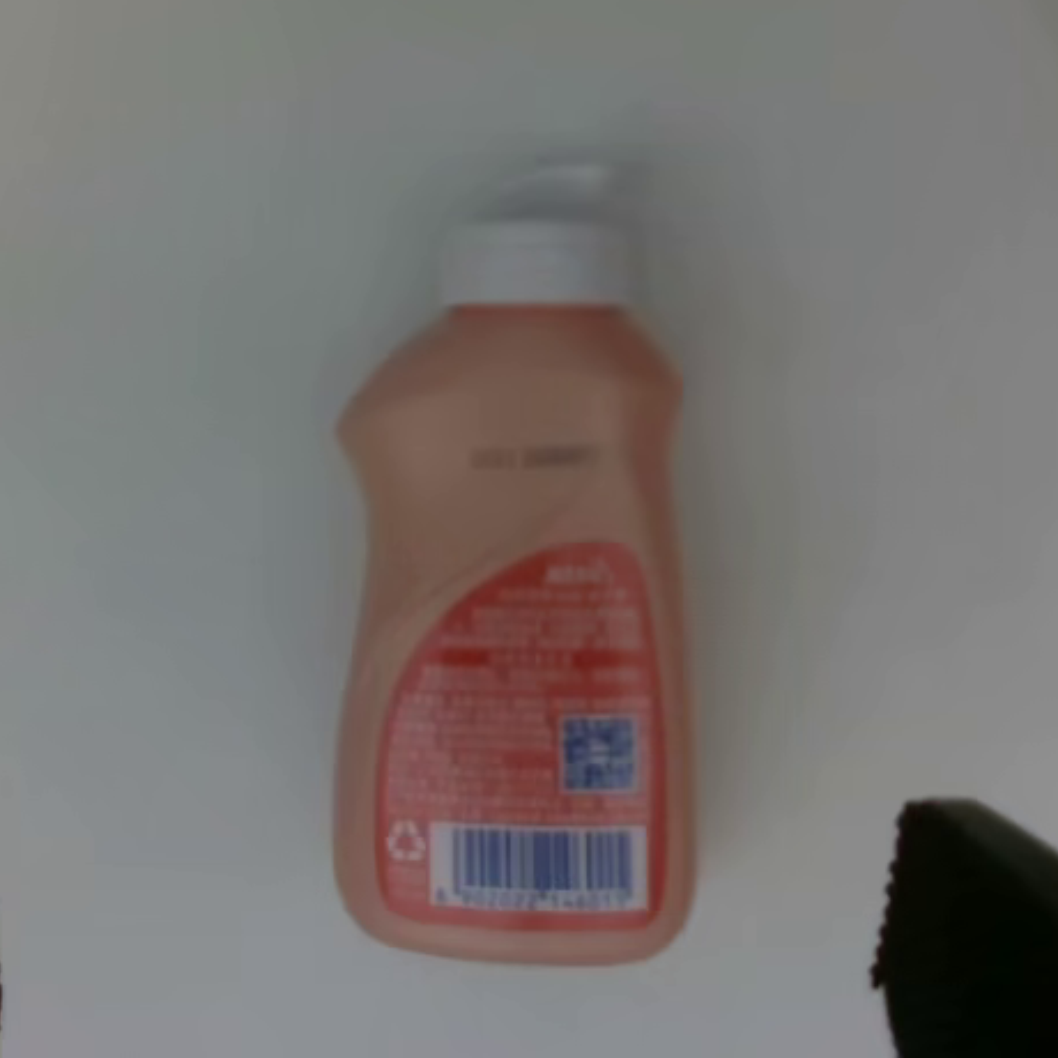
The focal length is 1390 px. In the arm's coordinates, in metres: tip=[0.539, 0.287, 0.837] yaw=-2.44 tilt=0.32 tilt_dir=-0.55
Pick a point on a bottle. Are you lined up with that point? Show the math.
Bottle: pixel (518, 803)
Going straight down, the gripper lands at: (477, 658)
Error right in the picture: about 0.006 m
Error up in the picture: about -0.021 m
Picture right, in the arm's axes = (cos(yaw), sin(yaw)) = (cos(-2.44), sin(-2.44)) = (-0.764, -0.645)
Picture up, in the arm's axes = (-sin(yaw), cos(yaw)) = (0.645, -0.764)
Move = error right * picture right + error up * picture up = 0.006 * (-0.764, -0.645) + (-0.021) * (0.645, -0.764) = (-0.018, 0.012) m
Target = tip + move = (0.539, 0.287) + (-0.018, 0.012) = (0.521, 0.299) m
Length of the move = sqrt((-0.018)^2 + 0.012^2) = 0.022 m
Lined up (within 0.02 m)? 0.022 >= 0.02, so no
